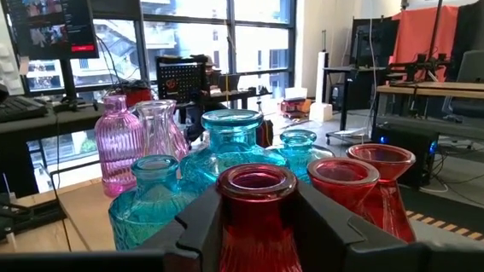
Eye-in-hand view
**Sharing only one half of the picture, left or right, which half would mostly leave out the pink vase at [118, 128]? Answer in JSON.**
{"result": "right"}

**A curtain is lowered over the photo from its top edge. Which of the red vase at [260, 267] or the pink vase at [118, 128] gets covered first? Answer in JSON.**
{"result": "the pink vase"}

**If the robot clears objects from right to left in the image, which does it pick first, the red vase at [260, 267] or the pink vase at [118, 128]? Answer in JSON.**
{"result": "the red vase"}

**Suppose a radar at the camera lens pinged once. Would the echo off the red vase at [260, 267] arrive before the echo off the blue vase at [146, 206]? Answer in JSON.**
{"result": "yes"}

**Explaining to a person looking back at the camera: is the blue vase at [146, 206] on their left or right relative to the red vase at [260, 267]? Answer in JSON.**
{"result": "right"}

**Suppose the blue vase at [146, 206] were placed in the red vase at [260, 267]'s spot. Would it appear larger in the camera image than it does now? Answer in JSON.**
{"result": "yes"}

